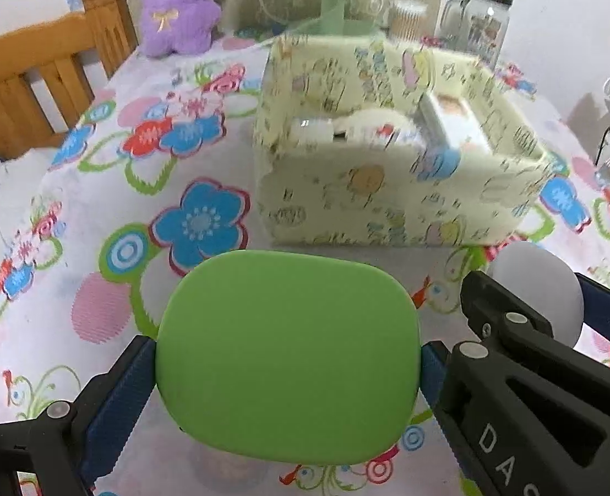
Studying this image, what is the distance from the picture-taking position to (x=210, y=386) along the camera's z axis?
0.10 metres

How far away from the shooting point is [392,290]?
0.12 meters

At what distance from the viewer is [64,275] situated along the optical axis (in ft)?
0.76

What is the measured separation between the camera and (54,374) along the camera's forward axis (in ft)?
0.61

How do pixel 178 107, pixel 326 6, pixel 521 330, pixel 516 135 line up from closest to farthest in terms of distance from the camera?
pixel 521 330 → pixel 516 135 → pixel 178 107 → pixel 326 6

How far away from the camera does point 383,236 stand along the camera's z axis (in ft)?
0.78

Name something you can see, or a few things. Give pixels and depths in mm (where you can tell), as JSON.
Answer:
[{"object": "wooden headboard", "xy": [7, 92]}, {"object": "flowered tablecloth", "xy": [173, 170], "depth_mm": 296}, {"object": "flat green rounded case", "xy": [288, 357], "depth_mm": 103}, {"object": "pale yellow patterned box", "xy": [393, 203], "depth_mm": 203}]

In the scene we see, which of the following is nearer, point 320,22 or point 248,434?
point 248,434

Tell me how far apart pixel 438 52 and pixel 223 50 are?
1.096 feet

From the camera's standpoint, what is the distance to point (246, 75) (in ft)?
1.29

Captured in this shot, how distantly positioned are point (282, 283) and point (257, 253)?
0.046ft

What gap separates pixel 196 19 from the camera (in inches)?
15.53

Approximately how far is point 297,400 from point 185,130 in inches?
12.36

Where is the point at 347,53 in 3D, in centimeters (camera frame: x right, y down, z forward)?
(3.9, -16.8, 25.8)

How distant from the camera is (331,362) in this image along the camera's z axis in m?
0.10

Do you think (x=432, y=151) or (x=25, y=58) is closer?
(x=432, y=151)

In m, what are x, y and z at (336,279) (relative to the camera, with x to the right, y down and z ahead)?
(0.011, 0.011, 0.115)

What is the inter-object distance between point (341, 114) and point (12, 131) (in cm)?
82.5
